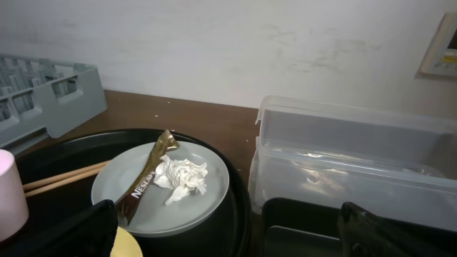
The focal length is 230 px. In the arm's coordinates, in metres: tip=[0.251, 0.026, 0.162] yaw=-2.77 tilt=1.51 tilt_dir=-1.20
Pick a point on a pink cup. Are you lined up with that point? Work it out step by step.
Pink cup: pixel (13, 203)
Where the gripper would land if lowered vertically: below the image
Offset right in the image: about -0.224 m
Offset up in the image: about 0.110 m
Image right, in the arm's axes = (cos(yaw), sin(yaw)) = (cos(-2.77), sin(-2.77)) = (-0.932, -0.363)
Image up, in the arm's axes = (-sin(yaw), cos(yaw)) = (0.363, -0.932)
Move = offset right * image right + offset up * image up = -0.224 * (-0.932, -0.363) + 0.110 * (0.363, -0.932) = (0.249, -0.021) m
New position = tip + move = (0.251, 0.026) + (0.249, -0.021) = (0.500, 0.005) m
Length of the move = sqrt(0.249^2 + (-0.021)^2) = 0.250 m
Lined up (within 0.02 m)? 0.250 >= 0.02, so no
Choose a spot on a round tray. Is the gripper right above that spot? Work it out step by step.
Round tray: pixel (218, 238)
Where the gripper would land if lowered vertically: below the image
Offset right in the image: about -0.001 m
Offset up in the image: about 0.112 m
Image right, in the arm's axes = (cos(yaw), sin(yaw)) = (cos(-2.77), sin(-2.77)) = (-0.932, -0.363)
Image up, in the arm's axes = (-sin(yaw), cos(yaw)) = (0.363, -0.932)
Move = offset right * image right + offset up * image up = -0.001 * (-0.932, -0.363) + 0.112 * (0.363, -0.932) = (0.042, -0.104) m
New position = tip + move = (0.251, 0.026) + (0.042, -0.104) = (0.293, -0.078) m
Length of the move = sqrt(0.042^2 + (-0.104)^2) = 0.112 m
Lined up (within 0.02 m)? 0.112 >= 0.02, so no
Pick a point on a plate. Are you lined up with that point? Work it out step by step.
Plate: pixel (159, 220)
Where the gripper would land if lowered vertically: below the image
Offset right in the image: about -0.075 m
Offset up in the image: about 0.131 m
Image right, in the arm's axes = (cos(yaw), sin(yaw)) = (cos(-2.77), sin(-2.77)) = (-0.932, -0.363)
Image up, in the arm's axes = (-sin(yaw), cos(yaw)) = (0.363, -0.932)
Move = offset right * image right + offset up * image up = -0.075 * (-0.932, -0.363) + 0.131 * (0.363, -0.932) = (0.117, -0.095) m
New position = tip + move = (0.251, 0.026) + (0.117, -0.095) = (0.368, -0.069) m
Length of the move = sqrt(0.117^2 + (-0.095)^2) = 0.151 m
Lined up (within 0.02 m)? 0.151 >= 0.02, so no
